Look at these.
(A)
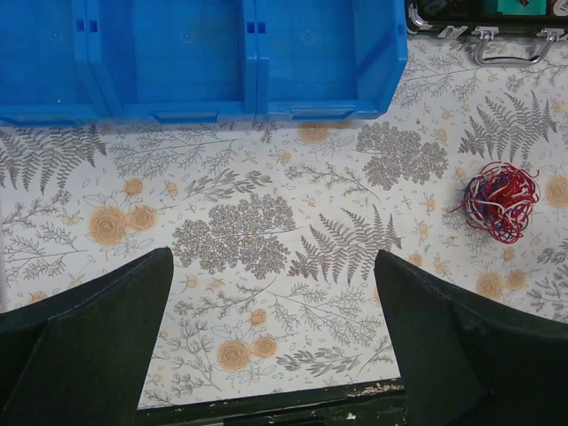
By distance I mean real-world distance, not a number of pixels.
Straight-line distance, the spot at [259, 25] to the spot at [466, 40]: 31.8 cm.
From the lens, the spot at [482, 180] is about 45.5 cm away.
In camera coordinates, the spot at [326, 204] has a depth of 44.9 cm.
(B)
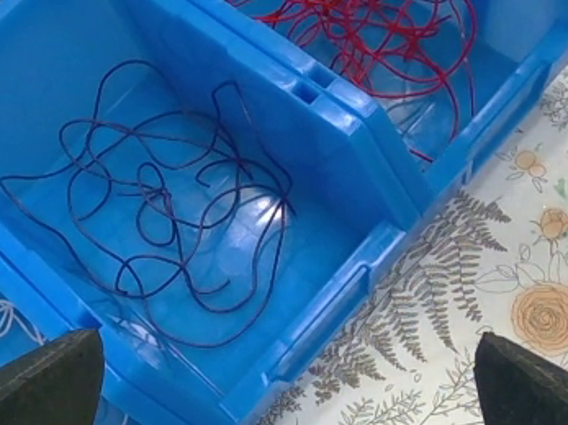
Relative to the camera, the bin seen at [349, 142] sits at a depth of 29.2 cm.
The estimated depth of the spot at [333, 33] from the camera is 44.3 cm.
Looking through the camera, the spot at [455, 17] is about 42.5 cm away.
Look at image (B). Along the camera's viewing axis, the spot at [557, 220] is 37.4 cm out.
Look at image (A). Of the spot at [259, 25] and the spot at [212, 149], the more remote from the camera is the spot at [212, 149].
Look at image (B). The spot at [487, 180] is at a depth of 39.0 cm.
